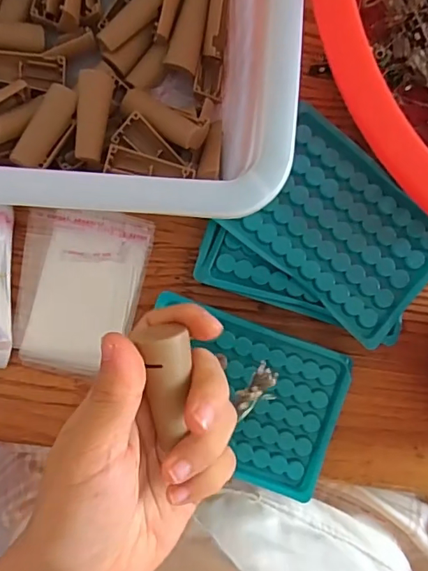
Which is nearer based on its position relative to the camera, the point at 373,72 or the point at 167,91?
the point at 373,72

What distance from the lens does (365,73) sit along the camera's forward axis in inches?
8.65

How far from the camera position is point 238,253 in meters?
0.31

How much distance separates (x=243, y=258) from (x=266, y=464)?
130mm

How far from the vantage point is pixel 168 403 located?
19.4 centimetres

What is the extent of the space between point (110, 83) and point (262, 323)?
0.560 feet

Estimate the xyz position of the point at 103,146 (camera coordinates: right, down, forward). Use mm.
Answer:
(-63, -79, 287)

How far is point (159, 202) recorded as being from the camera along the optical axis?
0.738 feet

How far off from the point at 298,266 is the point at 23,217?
175mm

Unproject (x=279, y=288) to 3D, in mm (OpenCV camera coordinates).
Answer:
(41, 2, 311)

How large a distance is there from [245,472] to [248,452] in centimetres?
1.2

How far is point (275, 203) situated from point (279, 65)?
9.9 centimetres

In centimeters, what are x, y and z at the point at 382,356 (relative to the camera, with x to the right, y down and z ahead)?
(11.4, 4.8, 33.5)

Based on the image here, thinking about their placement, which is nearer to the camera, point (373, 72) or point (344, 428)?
point (373, 72)

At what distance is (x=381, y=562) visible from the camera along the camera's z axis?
35.0 cm

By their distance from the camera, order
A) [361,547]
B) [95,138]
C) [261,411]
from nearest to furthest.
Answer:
[95,138] → [261,411] → [361,547]

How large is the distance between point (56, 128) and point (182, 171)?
0.07m

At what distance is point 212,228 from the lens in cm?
31.4

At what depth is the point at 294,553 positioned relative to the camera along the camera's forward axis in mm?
324

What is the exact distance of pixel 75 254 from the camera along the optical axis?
0.32 m

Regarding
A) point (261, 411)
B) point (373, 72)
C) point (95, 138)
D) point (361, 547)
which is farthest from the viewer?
point (361, 547)

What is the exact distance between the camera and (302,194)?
0.31 metres
